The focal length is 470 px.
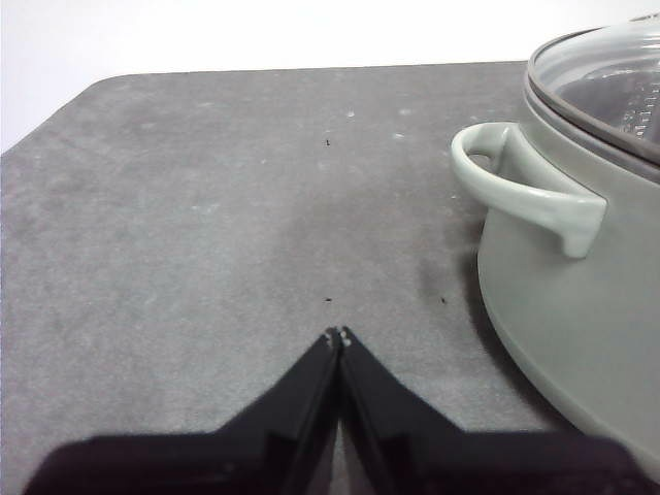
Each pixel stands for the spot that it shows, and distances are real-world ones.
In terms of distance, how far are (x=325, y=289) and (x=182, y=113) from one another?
1.279ft

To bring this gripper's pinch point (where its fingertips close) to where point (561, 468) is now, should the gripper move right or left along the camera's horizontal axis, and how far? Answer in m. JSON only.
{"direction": "right", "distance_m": 0.025}

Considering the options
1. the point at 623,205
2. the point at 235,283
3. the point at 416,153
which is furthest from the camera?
the point at 416,153

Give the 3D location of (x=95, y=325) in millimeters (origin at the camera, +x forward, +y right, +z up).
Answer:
(293, -151, -48)

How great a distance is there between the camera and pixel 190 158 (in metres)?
0.486

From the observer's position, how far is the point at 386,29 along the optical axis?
0.731m

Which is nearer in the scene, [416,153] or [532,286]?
[532,286]

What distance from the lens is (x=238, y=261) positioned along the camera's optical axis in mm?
342

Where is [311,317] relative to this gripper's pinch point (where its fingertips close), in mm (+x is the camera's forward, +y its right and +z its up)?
(162, -16, -17)

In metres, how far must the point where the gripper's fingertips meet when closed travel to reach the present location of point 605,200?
0.102

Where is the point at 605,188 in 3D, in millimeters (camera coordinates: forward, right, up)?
(157, 89, 20)

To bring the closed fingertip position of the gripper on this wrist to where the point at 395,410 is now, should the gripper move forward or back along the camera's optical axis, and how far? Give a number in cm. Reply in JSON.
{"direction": "back", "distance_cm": 4.8}

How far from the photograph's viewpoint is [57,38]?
0.711 meters

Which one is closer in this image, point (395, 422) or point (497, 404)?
point (395, 422)

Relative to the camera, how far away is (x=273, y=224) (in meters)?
0.382

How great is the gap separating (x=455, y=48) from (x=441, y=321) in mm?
604

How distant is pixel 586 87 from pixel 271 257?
22.6cm

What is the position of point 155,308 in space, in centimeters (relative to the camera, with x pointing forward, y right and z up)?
(30.4, -11.8, -3.9)

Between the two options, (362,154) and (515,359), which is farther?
(362,154)

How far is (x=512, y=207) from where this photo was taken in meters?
0.167

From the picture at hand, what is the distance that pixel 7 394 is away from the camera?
25.3 centimetres

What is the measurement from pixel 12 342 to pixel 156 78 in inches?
21.72

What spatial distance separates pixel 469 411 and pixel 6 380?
9.91 inches

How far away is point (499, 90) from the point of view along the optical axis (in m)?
0.636

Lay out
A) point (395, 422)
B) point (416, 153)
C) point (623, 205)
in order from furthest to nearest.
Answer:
point (416, 153) > point (623, 205) > point (395, 422)

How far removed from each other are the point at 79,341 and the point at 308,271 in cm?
14.8

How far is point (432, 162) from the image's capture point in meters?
0.465
